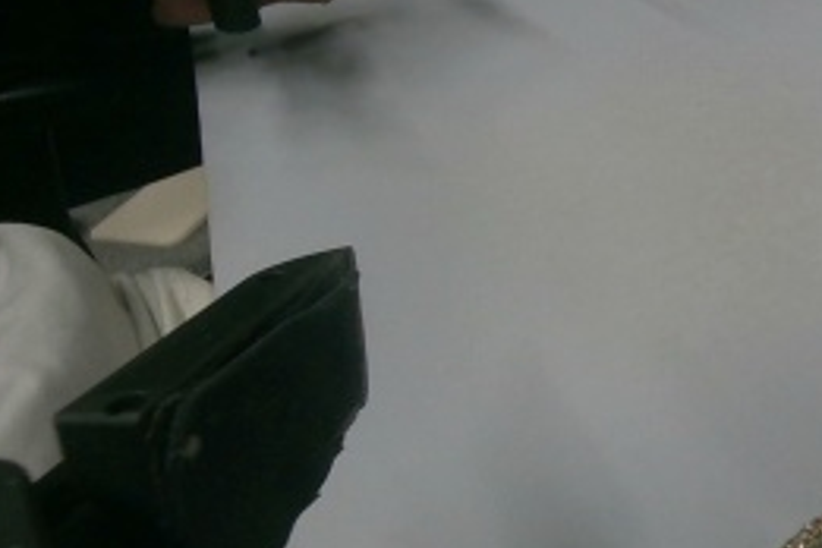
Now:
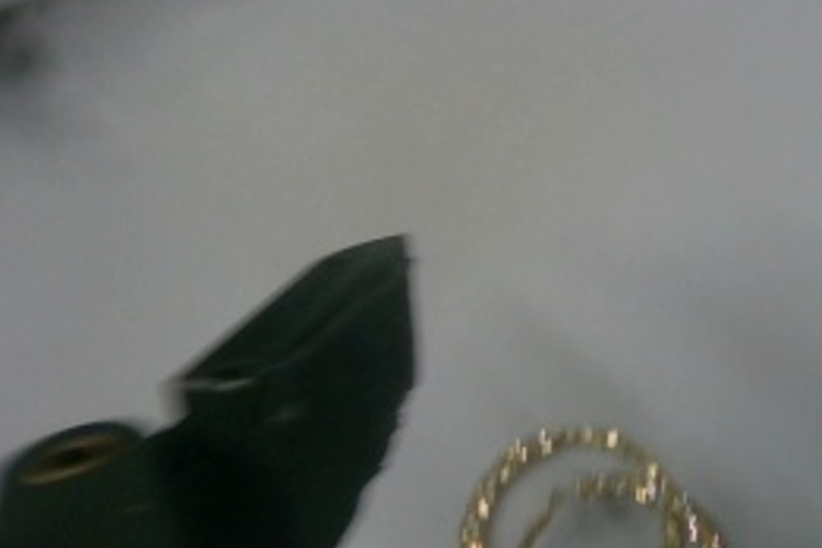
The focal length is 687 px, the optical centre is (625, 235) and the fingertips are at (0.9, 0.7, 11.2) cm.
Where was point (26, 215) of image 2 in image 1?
[339, 195]
